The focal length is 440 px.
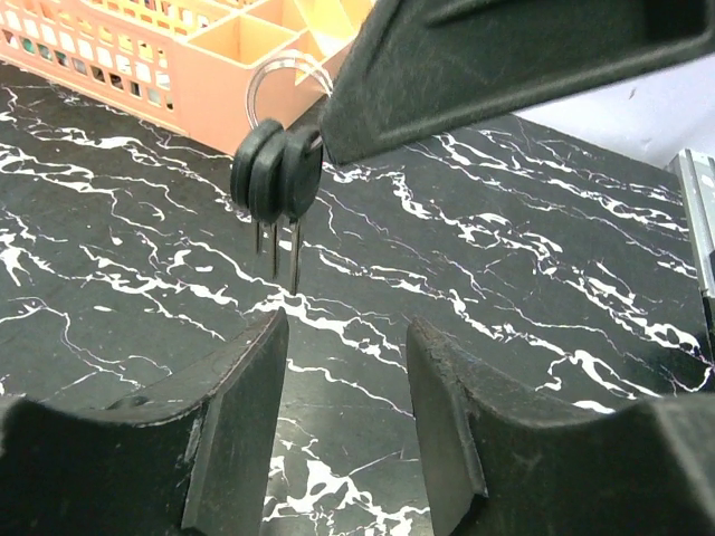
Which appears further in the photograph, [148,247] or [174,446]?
[148,247]

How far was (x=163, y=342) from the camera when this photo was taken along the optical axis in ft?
0.888

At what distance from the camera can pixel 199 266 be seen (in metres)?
0.313

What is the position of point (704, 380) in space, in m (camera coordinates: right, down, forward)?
(0.266, 0.082, 0.324)

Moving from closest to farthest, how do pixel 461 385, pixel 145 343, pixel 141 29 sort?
1. pixel 461 385
2. pixel 145 343
3. pixel 141 29

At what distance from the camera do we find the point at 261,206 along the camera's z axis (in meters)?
0.109

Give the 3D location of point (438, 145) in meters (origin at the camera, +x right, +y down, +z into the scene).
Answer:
(0.096, -0.134, 0.469)

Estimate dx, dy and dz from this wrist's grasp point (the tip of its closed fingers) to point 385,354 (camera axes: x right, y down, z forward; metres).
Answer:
(0.026, 0.037, 0.143)

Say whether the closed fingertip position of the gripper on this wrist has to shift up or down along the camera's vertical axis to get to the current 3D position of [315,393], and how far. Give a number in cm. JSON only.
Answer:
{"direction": "down", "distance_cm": 5.6}

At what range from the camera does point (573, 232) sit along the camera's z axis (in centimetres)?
41.2

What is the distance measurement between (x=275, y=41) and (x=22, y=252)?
269 millimetres

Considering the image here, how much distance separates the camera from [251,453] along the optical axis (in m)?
0.100

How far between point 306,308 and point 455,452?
237 mm

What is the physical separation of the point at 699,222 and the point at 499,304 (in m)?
0.297

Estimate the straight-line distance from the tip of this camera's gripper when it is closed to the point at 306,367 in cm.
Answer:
13.6

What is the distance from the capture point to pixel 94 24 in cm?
36.4

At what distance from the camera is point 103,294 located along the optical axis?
0.936 feet

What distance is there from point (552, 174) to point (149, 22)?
0.447 m

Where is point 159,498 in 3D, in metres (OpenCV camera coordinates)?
(-0.026, 0.031, 0.059)

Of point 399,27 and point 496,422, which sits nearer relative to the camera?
point 496,422

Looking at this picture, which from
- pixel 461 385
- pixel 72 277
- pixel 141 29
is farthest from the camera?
pixel 141 29

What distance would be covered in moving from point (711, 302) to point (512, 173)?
0.211 meters

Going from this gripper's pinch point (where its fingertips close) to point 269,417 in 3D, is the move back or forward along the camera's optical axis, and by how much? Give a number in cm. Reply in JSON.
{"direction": "back", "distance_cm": 3.0}

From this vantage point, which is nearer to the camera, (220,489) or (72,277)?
(220,489)

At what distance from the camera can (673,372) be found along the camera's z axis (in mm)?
324

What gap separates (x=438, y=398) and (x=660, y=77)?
59.6cm

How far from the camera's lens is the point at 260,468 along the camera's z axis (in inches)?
4.29
